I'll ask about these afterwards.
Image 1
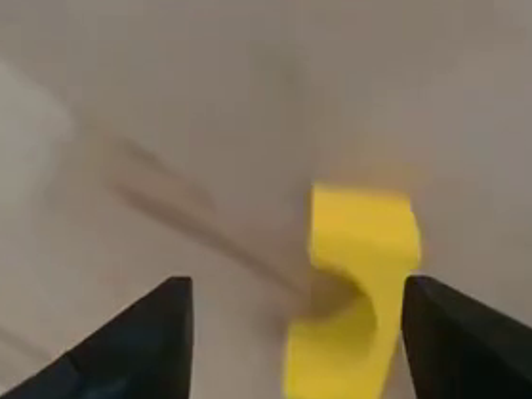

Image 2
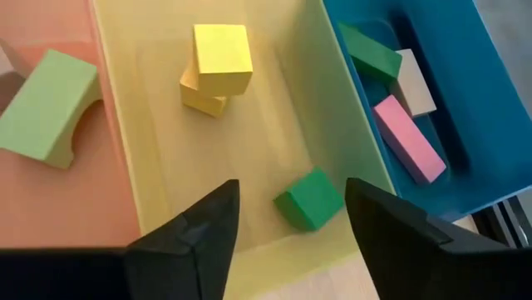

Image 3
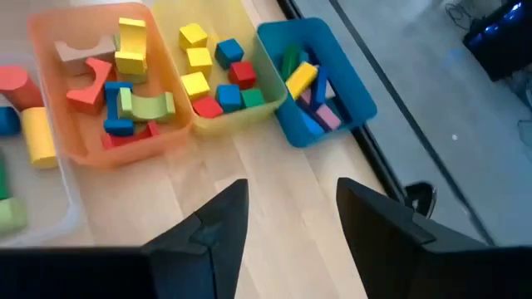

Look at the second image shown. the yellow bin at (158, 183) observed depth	0.177 m
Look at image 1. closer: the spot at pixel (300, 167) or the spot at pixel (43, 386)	the spot at pixel (43, 386)
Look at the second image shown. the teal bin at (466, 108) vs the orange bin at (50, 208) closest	the orange bin
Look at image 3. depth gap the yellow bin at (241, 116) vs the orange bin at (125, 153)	0.048 m
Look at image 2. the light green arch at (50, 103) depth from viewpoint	0.146 m
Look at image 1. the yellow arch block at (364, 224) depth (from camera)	0.174 m
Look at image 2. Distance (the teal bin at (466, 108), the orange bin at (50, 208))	0.308 m
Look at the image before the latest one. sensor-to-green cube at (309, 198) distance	0.172 m
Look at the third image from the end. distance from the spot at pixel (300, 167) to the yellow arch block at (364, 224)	0.029 m
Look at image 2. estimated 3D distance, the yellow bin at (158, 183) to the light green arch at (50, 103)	0.074 m
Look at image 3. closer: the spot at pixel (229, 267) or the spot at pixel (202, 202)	the spot at pixel (229, 267)
